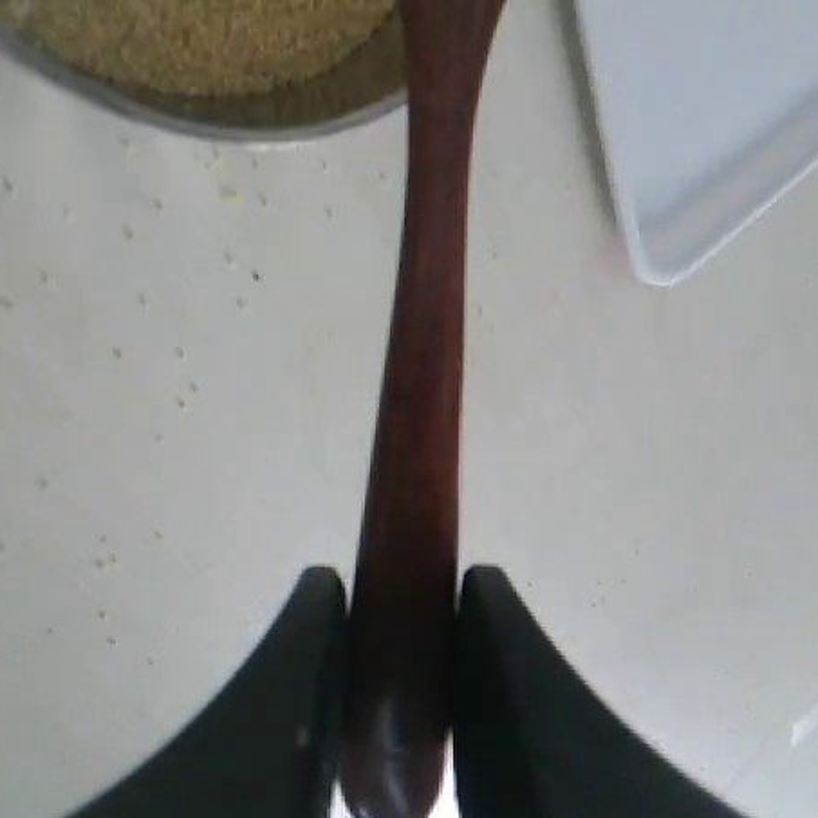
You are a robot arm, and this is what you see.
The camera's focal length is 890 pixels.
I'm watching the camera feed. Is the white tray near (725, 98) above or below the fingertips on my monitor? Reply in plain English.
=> The white tray near (725, 98) appears above the fingertips in the picture.
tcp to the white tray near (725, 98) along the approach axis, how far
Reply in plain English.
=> Counting only the direction the gripper points, the white tray near (725, 98) is ahead of the jaw tips by 0.26 m.
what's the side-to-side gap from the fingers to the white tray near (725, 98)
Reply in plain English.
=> In the left-right direction, the white tray near (725, 98) is displaced from the claw by 0.13 m to the right.
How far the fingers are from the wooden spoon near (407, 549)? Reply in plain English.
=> Distance from the claw tips to the wooden spoon near (407, 549) is estimated at 0.02 m.
